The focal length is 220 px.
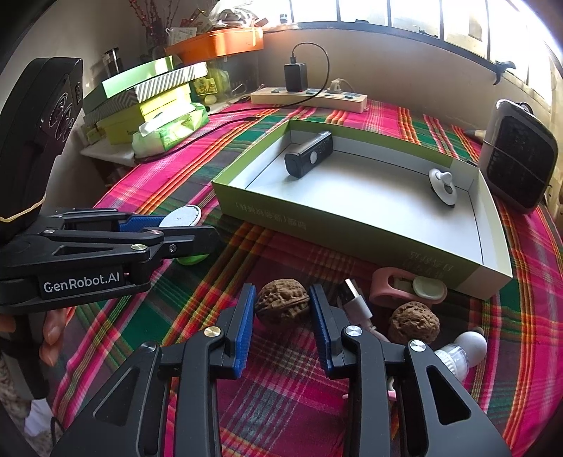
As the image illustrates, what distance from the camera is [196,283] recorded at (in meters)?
0.145

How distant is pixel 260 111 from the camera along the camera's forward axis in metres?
0.383

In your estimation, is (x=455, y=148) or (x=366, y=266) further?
(x=455, y=148)

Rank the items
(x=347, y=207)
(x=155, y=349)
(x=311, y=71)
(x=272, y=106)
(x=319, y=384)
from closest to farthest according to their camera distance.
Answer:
(x=155, y=349) → (x=319, y=384) → (x=347, y=207) → (x=272, y=106) → (x=311, y=71)

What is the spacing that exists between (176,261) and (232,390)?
0.351 ft

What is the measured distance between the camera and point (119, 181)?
27.0cm

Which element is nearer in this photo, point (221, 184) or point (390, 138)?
point (221, 184)

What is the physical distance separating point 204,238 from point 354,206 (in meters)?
0.123

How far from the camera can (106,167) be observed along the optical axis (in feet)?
2.301

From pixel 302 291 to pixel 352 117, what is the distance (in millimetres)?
334

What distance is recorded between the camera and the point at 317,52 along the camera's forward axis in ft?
1.395

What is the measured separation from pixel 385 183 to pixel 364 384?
0.624 ft

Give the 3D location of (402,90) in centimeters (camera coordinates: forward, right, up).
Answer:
(39.3, 31.0, 37.0)

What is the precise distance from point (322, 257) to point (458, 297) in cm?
10.9

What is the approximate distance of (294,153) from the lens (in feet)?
0.628

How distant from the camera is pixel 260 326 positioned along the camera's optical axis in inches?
4.80

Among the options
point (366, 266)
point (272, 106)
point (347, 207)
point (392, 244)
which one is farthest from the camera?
point (272, 106)

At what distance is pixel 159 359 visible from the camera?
0.060 m

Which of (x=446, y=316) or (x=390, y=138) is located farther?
(x=390, y=138)

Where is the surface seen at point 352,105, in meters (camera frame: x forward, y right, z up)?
(0.336, 0.137, 0.245)

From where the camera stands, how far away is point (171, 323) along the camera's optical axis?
126mm

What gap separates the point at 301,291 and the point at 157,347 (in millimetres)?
74

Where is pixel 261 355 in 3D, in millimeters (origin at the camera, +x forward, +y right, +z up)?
(110, -11, -68)
